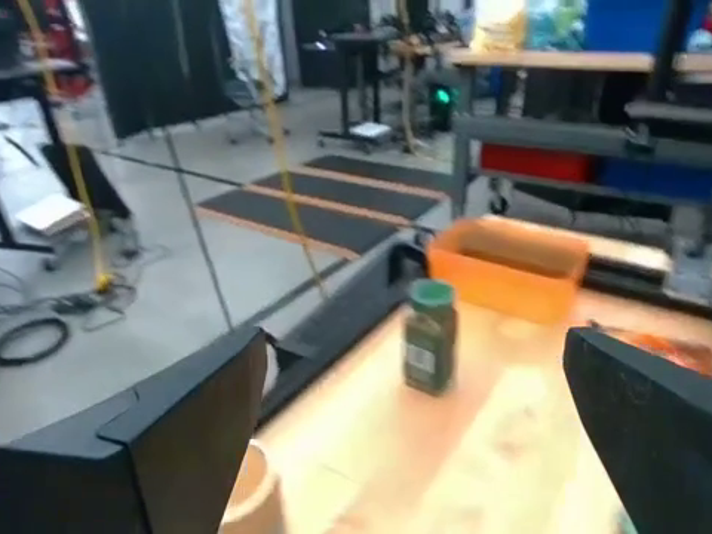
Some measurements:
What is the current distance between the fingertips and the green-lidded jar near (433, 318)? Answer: The gap is 0.338 metres.
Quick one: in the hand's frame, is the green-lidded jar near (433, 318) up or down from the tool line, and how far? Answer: Go 0.136 metres down.
